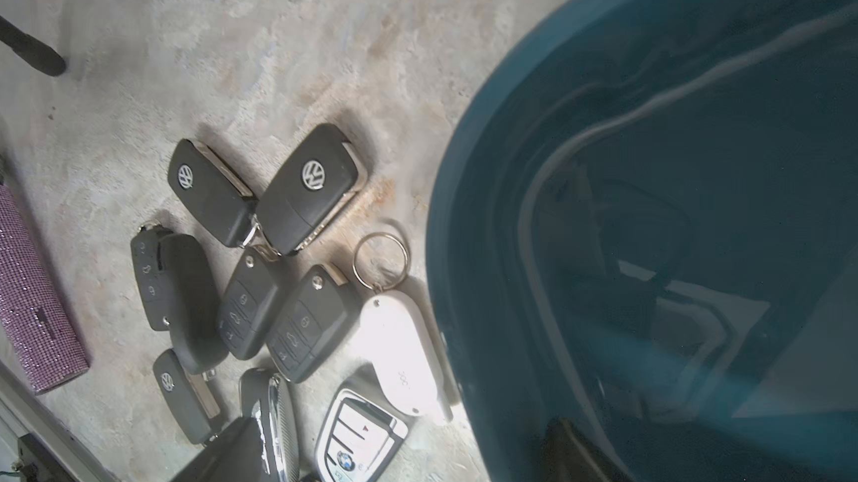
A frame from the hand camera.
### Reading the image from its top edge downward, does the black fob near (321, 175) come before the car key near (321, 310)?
yes

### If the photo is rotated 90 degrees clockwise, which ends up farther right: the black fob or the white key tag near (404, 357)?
the black fob

